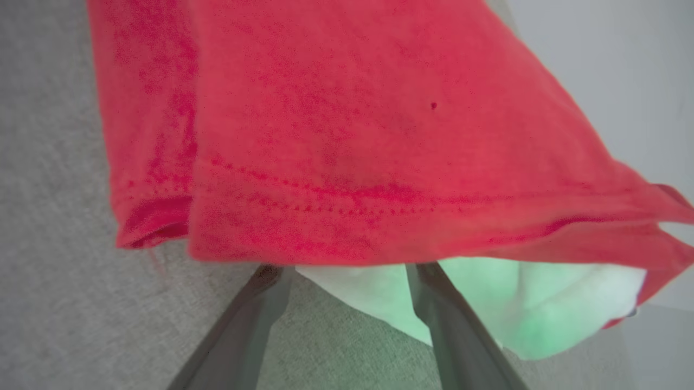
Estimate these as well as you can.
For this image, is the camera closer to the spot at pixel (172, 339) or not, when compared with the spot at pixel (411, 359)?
yes
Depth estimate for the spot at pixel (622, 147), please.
28.2cm
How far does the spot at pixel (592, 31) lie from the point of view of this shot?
25.1cm
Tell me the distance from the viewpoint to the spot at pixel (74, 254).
9.1cm
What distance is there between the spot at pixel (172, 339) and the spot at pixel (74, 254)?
4.6cm
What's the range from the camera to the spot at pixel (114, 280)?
9.5cm
